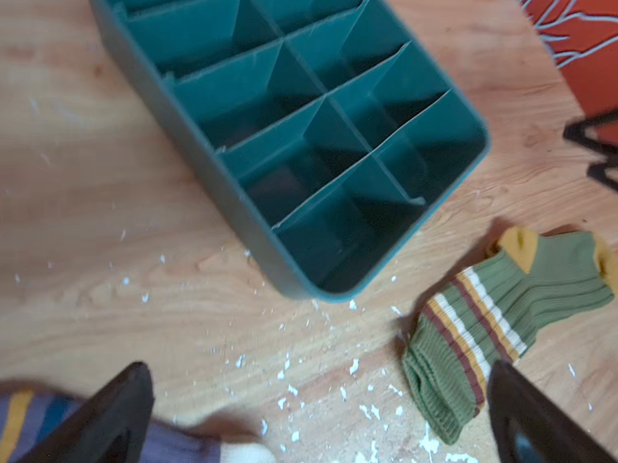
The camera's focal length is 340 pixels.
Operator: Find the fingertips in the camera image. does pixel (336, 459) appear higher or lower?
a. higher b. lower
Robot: b
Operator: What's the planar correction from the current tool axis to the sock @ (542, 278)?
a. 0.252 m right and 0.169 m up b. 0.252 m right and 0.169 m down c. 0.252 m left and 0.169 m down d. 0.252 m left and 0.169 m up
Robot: b
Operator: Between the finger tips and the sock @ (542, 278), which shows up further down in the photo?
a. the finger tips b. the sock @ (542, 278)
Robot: a
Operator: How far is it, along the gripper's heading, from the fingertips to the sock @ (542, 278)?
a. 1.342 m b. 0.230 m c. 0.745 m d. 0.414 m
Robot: b
